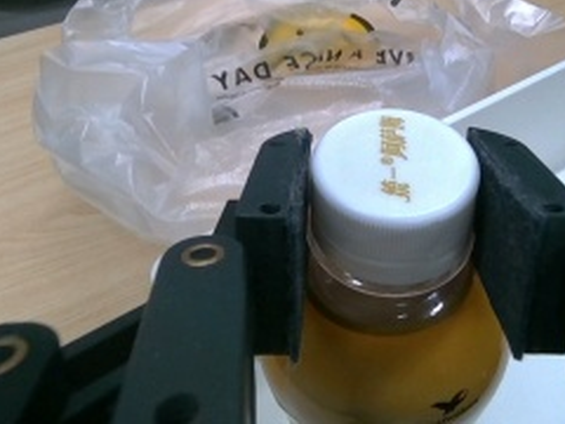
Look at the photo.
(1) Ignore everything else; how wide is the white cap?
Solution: approximately 2.8cm
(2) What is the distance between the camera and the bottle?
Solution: approximately 9.0cm
